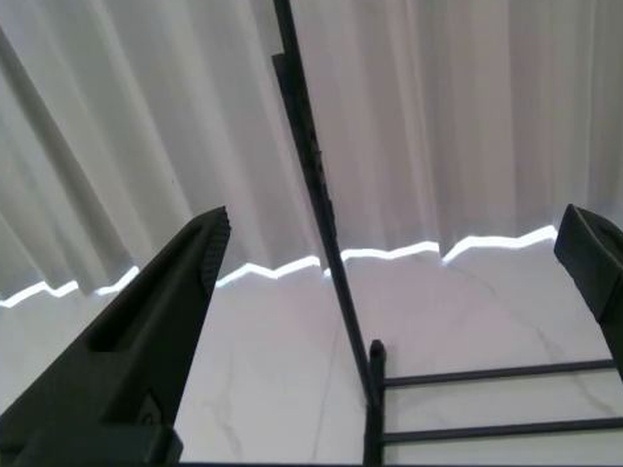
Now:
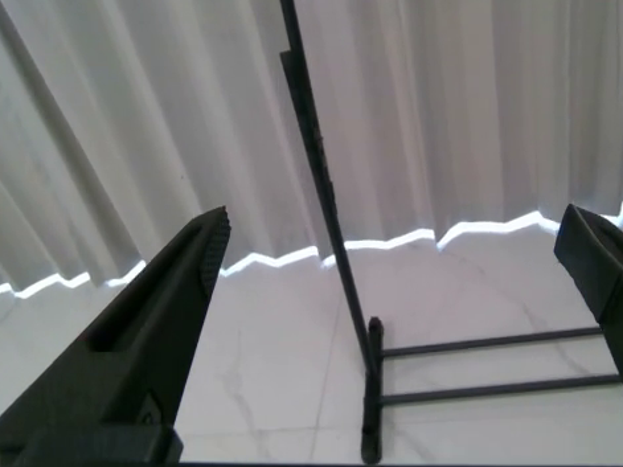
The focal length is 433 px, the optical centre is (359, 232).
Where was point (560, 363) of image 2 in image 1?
[579, 398]
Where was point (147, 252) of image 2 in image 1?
[140, 257]
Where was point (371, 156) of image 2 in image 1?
[375, 164]
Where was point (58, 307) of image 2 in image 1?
[44, 317]
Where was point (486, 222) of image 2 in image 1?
[496, 237]
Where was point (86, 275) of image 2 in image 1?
[74, 284]
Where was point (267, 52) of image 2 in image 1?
[265, 51]
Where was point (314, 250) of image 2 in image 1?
[313, 260]
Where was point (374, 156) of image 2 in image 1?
[379, 164]
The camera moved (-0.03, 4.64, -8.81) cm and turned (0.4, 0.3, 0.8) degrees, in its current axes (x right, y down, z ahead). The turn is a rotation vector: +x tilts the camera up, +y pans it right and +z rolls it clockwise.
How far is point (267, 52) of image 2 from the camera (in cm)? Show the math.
Same point in image 1: (265, 51)
Lens distortion: small
Without the rotation = (265, 51) rotated by (-0.4, -0.3, -0.8) degrees = (260, 56)
Disparity in x = 260 − 267 = -7 px, too small to triangulate
Estimated depth ≈ 120.1 cm
